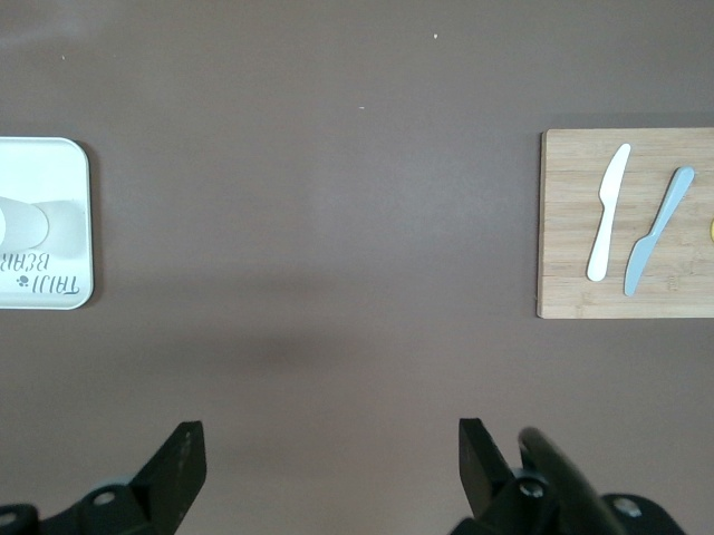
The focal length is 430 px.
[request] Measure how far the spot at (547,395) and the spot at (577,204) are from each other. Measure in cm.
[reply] 25.2
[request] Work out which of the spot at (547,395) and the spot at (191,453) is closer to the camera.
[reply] spot at (191,453)
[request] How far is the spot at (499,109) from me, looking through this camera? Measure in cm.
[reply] 54.1
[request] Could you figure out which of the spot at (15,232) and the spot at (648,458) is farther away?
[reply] spot at (648,458)
